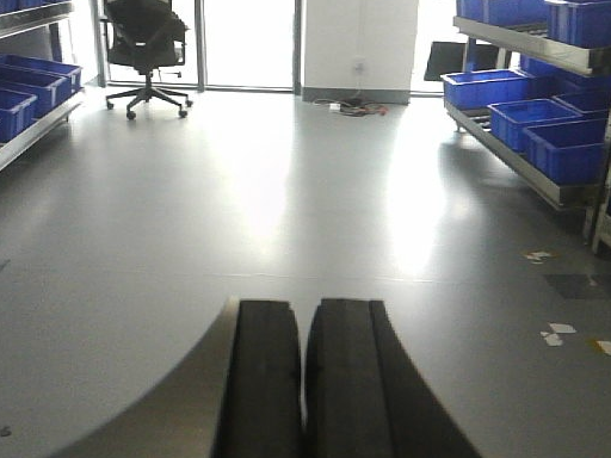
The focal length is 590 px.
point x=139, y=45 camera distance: 3.9 m.
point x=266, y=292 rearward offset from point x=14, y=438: 0.6 m.
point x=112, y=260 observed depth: 2.1 m.
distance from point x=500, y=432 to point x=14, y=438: 1.1 m.
